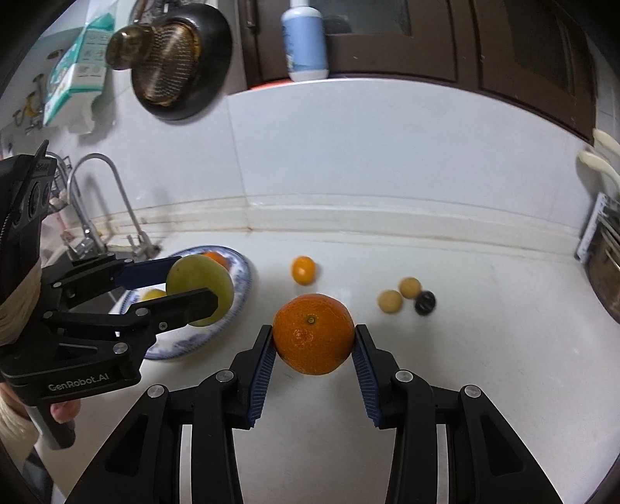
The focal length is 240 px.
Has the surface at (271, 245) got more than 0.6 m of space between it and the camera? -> no
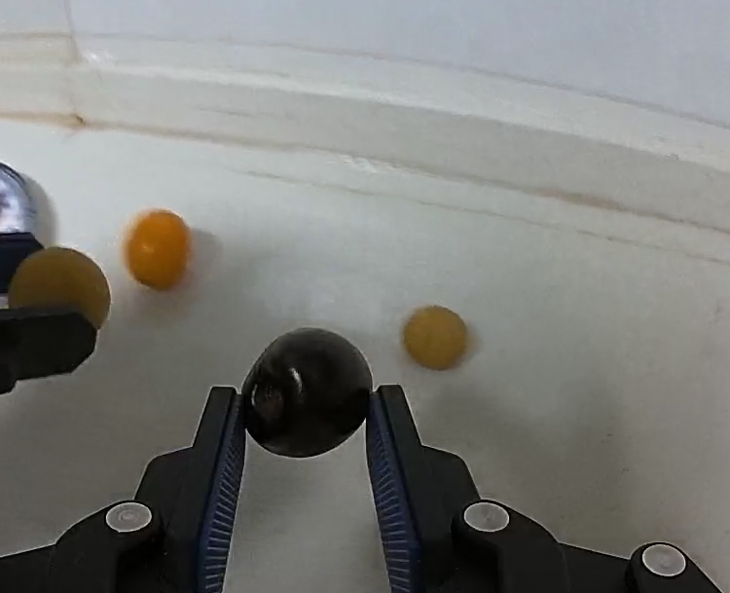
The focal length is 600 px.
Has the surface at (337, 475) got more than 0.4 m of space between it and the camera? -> no
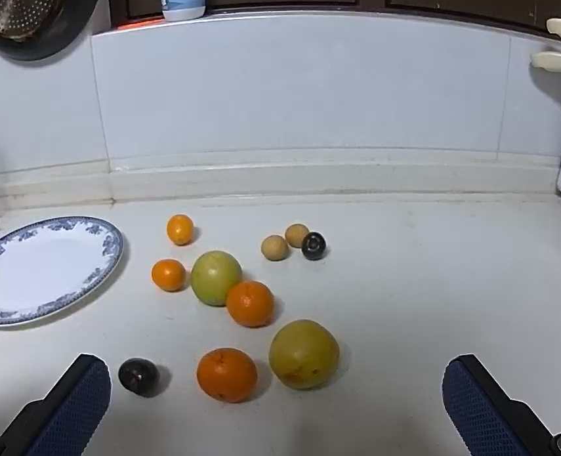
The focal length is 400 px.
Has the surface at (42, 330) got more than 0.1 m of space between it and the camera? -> yes
